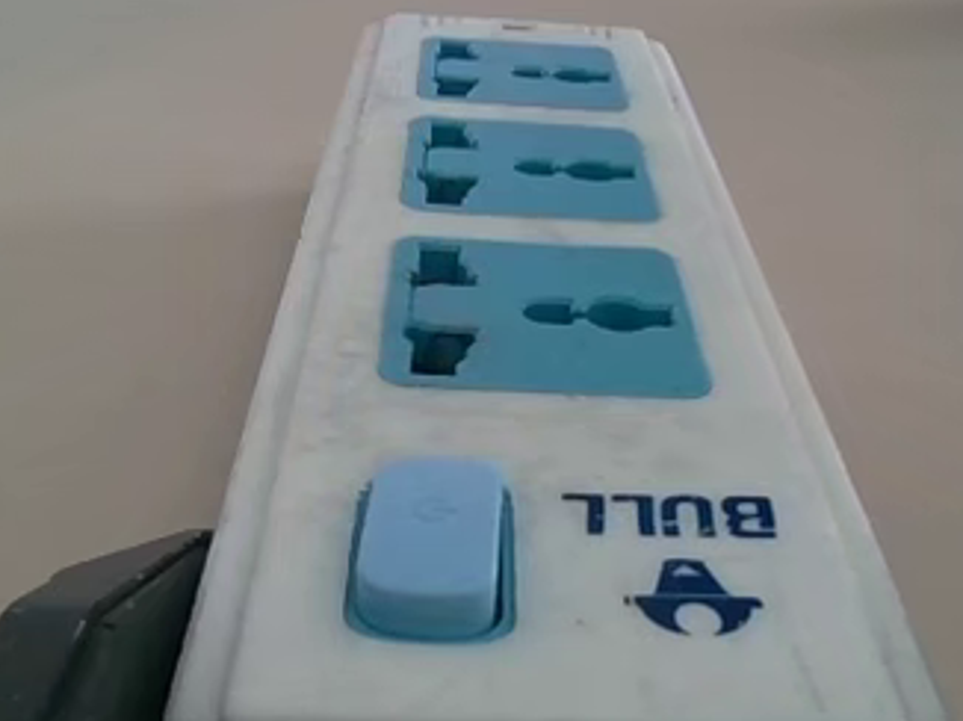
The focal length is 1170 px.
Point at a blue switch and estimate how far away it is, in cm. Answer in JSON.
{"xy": [435, 515], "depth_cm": 8.9}
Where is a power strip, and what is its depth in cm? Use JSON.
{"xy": [553, 663], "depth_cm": 8.2}
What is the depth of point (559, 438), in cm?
10.4
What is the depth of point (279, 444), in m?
0.10
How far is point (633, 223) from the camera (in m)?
0.14
